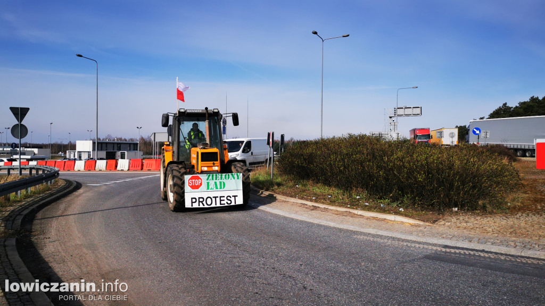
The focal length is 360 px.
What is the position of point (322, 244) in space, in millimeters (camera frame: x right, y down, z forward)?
(860, 1560, 6164)

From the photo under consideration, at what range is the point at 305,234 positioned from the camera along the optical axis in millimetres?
6844

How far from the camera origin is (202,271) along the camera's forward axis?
4.78 metres

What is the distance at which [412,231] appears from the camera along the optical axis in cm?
704

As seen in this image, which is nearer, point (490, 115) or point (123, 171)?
point (123, 171)

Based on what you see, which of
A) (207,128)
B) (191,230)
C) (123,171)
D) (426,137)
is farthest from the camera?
(426,137)

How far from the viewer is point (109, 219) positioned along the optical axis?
832cm

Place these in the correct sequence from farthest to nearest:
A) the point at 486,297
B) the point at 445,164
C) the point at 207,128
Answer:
1. the point at 207,128
2. the point at 445,164
3. the point at 486,297

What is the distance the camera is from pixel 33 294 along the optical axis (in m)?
3.88

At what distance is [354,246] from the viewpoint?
602 cm

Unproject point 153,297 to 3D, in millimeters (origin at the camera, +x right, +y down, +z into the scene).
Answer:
(-1328, 1606, 4008)

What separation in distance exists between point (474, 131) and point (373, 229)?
21852mm

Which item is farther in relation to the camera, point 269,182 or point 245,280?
point 269,182

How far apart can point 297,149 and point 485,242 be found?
9065mm

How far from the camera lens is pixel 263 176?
1556 centimetres

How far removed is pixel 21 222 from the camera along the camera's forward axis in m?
7.57

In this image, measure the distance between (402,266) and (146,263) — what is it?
142 inches

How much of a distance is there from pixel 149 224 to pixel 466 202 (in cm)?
725

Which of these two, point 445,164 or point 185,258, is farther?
point 445,164

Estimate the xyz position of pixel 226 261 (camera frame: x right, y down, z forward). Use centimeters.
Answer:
(-66, 157, 520)

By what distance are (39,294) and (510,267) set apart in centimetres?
583

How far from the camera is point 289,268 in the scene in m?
4.92

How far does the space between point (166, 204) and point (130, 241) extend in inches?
166
